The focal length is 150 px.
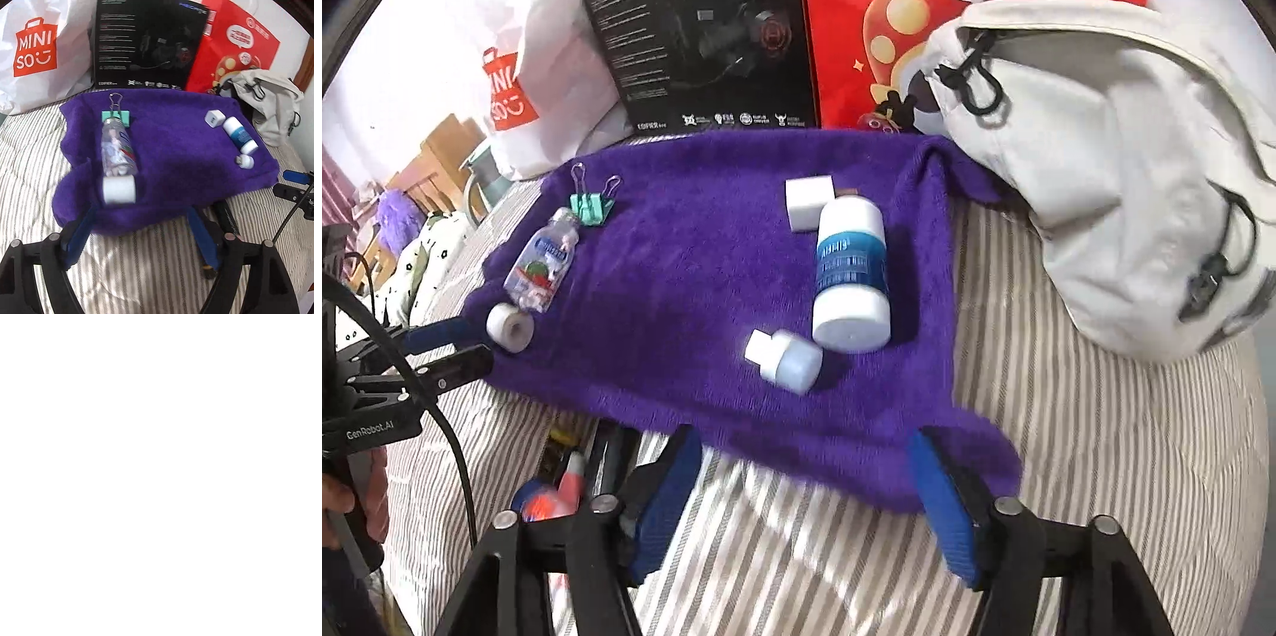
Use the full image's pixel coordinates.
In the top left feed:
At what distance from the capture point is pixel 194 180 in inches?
7.78

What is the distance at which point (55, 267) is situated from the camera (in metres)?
0.039

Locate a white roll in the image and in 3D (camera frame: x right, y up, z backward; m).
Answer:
(119, 191), at (-0.037, -0.033, -0.139)

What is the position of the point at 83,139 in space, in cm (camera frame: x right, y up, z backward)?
(-9.2, 2.4, -17.0)

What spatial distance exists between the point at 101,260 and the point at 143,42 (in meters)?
0.351

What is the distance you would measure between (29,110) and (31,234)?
0.830 feet

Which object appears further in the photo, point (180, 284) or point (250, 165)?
point (250, 165)

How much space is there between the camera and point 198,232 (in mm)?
85

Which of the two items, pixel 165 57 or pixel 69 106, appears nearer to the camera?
pixel 69 106

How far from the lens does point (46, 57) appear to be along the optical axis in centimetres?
14.3

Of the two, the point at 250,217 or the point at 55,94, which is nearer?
the point at 250,217

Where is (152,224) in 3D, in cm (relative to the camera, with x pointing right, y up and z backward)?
(-0.4, -7.1, -14.6)

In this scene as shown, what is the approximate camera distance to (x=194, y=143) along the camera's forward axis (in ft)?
0.785

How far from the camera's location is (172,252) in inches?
5.51

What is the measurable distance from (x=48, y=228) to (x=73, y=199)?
6.5 cm

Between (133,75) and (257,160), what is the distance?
1.021 feet

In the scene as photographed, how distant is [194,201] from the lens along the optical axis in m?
0.177

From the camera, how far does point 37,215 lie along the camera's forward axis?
0.415 ft
